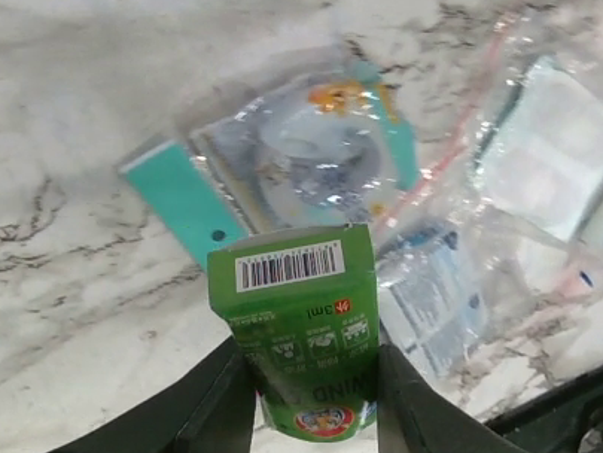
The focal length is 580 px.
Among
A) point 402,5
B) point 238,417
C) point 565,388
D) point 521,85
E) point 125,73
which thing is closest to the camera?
point 238,417

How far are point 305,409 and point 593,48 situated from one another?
21.9 centimetres

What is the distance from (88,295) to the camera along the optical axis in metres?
0.202

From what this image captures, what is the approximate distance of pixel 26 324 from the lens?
0.196 m

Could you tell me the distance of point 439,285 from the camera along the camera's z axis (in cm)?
25.9

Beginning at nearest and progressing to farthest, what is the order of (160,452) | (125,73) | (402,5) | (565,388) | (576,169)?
1. (160,452)
2. (125,73)
3. (402,5)
4. (576,169)
5. (565,388)

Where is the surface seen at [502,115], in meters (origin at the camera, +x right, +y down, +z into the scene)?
(0.086, -0.047, 0.249)

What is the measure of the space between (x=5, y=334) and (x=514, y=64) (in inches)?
8.57

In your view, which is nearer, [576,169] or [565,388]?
[576,169]

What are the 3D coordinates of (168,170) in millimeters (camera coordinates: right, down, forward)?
(-42, -17, 191)

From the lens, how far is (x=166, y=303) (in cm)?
21.7

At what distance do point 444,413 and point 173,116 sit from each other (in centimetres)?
13.3

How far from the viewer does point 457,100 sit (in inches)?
9.40

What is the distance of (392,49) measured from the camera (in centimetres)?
21.5

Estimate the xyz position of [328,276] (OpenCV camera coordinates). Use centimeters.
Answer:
(0.5, 1.0, 11.5)

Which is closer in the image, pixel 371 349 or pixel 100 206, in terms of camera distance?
pixel 371 349

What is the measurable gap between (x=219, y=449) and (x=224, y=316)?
28 millimetres

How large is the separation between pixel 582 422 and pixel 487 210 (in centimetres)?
26.4

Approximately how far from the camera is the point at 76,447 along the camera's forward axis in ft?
0.257

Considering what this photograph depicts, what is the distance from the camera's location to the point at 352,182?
0.669 ft

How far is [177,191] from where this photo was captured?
0.194m

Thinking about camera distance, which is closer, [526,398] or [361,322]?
[361,322]

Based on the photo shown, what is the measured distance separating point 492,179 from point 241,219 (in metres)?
0.121
